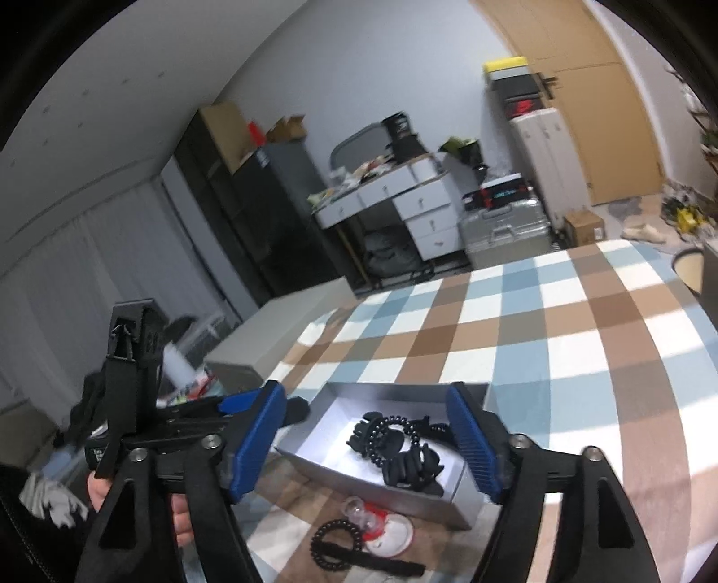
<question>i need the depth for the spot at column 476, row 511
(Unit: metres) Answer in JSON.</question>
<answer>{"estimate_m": 0.148}</answer>
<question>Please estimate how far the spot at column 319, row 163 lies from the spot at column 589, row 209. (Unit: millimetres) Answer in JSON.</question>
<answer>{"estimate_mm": 2101}</answer>
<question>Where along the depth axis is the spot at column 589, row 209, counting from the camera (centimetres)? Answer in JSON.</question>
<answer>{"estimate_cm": 107.5}</answer>
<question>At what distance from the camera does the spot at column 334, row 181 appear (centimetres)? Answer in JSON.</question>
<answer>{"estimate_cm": 216.7}</answer>
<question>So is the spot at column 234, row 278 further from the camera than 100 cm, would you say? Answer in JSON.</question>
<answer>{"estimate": true}</answer>
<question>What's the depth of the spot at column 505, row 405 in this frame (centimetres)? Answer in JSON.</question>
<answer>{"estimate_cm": 22.8}</answer>
